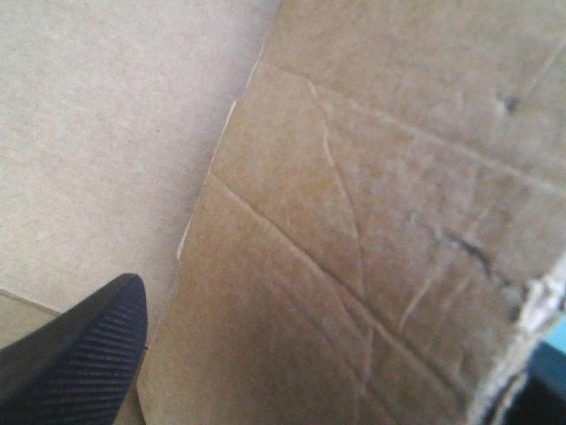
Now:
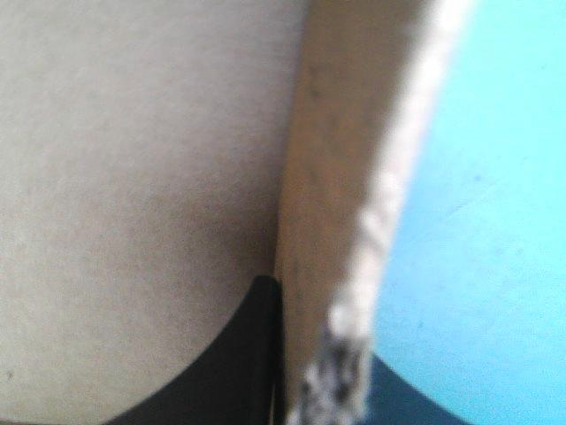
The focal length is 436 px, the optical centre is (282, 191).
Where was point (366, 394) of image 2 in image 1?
on the gripper
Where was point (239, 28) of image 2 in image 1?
out of view
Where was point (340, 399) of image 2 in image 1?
on the gripper
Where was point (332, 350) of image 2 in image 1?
on the gripper
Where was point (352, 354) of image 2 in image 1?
on the gripper
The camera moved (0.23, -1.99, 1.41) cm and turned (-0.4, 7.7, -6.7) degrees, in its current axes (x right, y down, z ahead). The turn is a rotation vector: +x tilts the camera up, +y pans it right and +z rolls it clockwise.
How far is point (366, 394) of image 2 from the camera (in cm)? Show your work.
In image 1: it moves with the camera, so can't triangulate
Estimated depth ≈ 6.8 cm
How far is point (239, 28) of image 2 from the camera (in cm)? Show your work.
In image 1: out of view, so can't triangulate
Estimated depth ≈ 14.3 cm
